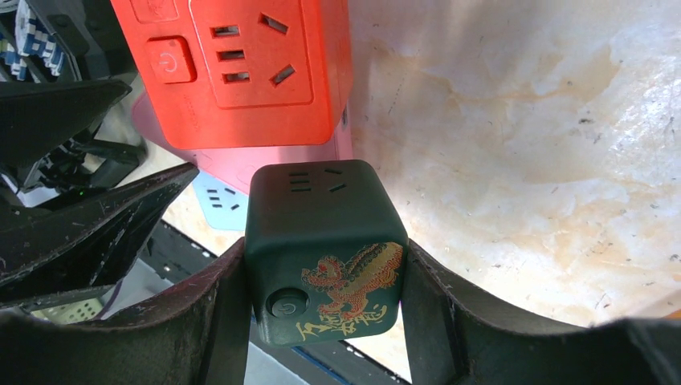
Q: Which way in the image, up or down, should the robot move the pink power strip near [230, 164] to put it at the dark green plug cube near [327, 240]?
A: Down.
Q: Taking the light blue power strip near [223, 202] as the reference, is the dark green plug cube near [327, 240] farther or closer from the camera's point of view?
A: Closer.
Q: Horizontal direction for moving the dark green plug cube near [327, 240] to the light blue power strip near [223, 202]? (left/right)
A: Left.
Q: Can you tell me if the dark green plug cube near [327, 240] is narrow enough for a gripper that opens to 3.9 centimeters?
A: No.
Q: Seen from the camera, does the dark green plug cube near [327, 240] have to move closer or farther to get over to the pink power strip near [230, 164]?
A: Farther.
